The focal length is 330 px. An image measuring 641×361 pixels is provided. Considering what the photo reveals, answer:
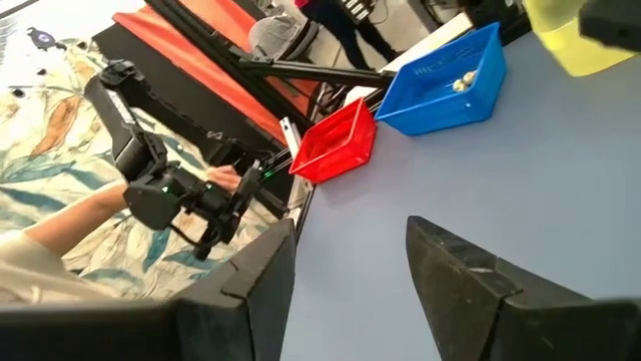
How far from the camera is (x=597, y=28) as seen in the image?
20.9 centimetres

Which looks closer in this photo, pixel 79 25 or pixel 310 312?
pixel 310 312

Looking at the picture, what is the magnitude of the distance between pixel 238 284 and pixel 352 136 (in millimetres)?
444

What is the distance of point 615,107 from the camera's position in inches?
10.61

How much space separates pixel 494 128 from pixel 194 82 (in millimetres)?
2331

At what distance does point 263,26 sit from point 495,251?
2.744 m

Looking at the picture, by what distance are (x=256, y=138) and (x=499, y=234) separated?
2380 millimetres

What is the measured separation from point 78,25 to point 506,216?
2.728m

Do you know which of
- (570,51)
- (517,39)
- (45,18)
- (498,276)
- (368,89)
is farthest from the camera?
(45,18)

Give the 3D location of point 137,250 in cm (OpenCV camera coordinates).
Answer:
(-96.0, 38.1, 171.8)

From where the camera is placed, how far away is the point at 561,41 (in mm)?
291

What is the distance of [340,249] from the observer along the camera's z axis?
0.440m

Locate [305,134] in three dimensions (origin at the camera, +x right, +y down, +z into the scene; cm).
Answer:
(-2.5, -8.4, 63.3)

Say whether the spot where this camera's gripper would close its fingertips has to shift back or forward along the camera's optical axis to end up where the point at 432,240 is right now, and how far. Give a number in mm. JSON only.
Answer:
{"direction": "back", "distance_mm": 25}

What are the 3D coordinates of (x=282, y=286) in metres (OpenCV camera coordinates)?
(-0.009, 0.027, 0.083)

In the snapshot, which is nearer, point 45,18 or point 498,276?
point 498,276

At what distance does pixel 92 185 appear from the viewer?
1603 mm

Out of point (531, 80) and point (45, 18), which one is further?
point (45, 18)

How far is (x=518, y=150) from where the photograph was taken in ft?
1.042

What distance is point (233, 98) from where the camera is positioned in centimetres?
249.0

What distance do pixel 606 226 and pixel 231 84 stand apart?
2.497 meters

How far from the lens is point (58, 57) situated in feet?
5.547

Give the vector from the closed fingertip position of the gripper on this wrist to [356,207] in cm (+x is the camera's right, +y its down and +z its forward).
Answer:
(4.3, 2.3, 36.5)

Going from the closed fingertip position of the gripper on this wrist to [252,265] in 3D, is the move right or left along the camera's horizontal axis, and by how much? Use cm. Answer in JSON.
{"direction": "left", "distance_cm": 2.5}

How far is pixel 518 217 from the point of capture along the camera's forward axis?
0.907 ft

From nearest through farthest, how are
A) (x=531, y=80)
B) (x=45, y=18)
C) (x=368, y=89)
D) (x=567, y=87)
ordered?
(x=567, y=87) → (x=531, y=80) → (x=368, y=89) → (x=45, y=18)

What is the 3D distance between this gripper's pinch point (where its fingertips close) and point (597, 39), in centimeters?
23.2
